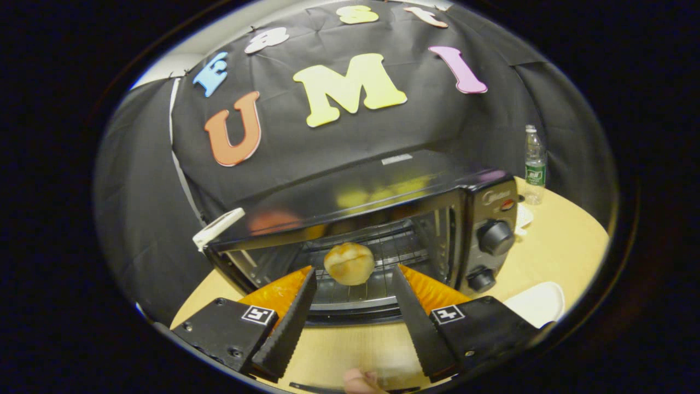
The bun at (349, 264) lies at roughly 22.1 centimeters from the camera.
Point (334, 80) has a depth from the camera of 48.6 centimeters.
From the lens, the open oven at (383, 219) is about 11.4 centimeters away.
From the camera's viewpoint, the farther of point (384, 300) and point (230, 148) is point (230, 148).
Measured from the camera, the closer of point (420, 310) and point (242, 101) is point (420, 310).
